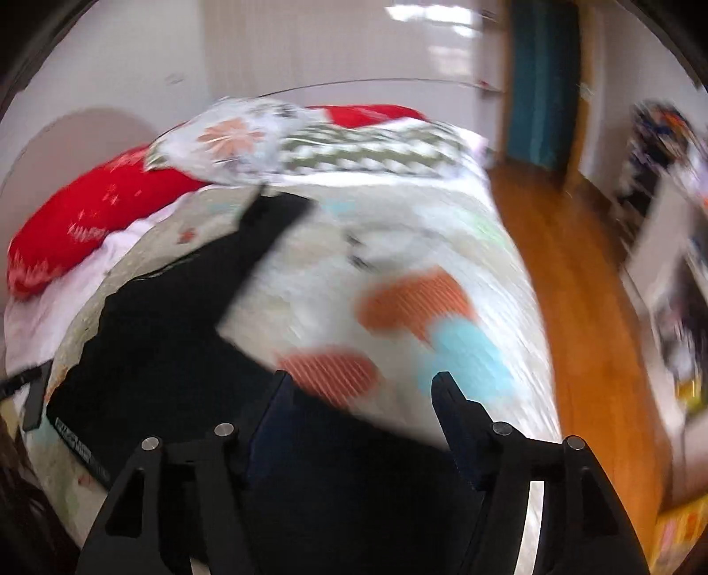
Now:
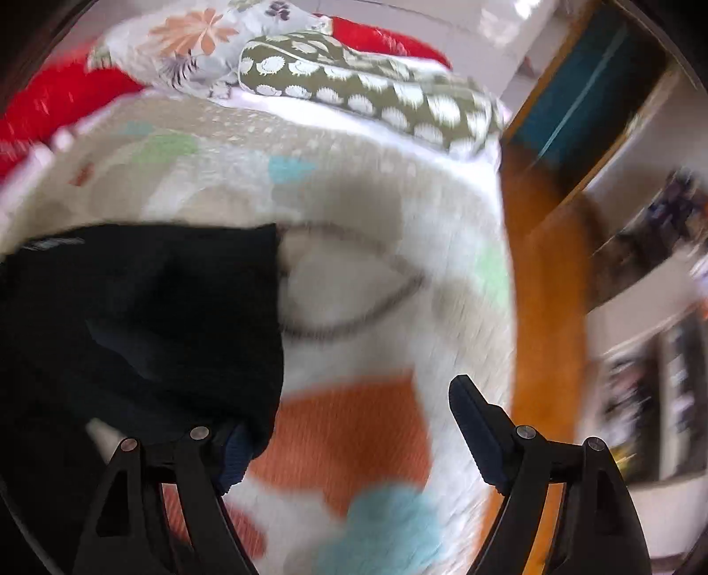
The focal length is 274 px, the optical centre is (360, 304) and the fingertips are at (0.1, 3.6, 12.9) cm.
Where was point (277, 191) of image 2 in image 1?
[340, 217]
